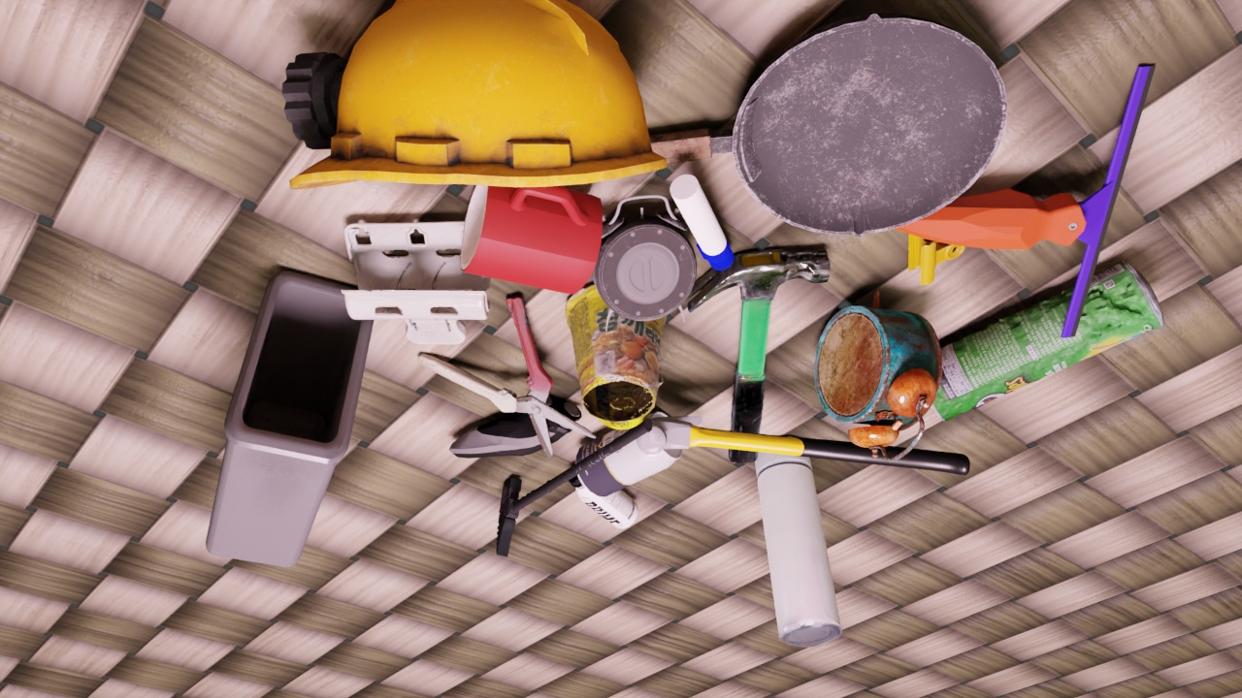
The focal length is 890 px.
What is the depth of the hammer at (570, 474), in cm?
95.3
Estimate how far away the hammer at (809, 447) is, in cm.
90.1
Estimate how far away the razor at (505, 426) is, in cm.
98.3
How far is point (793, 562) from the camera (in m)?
0.96
